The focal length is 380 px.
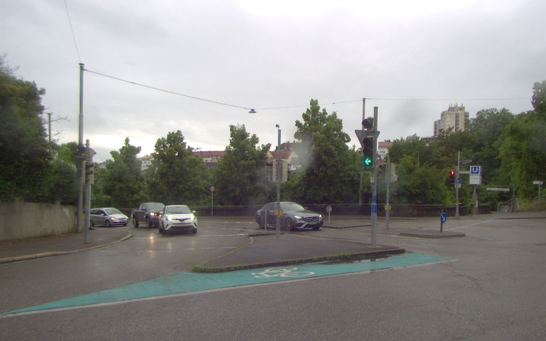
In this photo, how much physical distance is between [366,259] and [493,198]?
57.5 meters

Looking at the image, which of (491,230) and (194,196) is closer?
(491,230)

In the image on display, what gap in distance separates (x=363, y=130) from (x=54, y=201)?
49.3 ft

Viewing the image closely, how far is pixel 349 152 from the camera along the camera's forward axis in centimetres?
3319

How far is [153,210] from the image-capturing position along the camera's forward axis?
2628cm

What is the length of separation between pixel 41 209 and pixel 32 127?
4.34m

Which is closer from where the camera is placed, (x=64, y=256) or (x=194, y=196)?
(x=64, y=256)

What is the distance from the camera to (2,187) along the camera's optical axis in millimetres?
14213

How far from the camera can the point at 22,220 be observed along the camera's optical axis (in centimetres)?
1544

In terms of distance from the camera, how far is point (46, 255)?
10.7 meters

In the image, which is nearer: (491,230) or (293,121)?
(491,230)

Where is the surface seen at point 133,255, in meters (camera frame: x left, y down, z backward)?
(3.86, 2.27, -10.32)

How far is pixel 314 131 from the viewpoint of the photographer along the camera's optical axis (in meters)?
31.9

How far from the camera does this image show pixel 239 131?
4047 centimetres

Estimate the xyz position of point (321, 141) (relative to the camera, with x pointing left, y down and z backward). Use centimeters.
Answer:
(-407, -239, -3210)

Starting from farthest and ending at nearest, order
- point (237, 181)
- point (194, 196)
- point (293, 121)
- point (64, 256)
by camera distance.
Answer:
point (194, 196) > point (237, 181) > point (293, 121) > point (64, 256)

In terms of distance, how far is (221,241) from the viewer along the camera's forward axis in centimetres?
1361

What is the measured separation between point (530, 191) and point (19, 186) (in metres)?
34.0

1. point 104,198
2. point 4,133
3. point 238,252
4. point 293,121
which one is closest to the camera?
point 238,252

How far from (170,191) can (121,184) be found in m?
8.00

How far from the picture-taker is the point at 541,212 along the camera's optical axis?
77.1ft

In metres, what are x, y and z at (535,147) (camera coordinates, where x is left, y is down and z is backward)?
(-21.19, -1.76, -30.50)

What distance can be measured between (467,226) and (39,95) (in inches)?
790
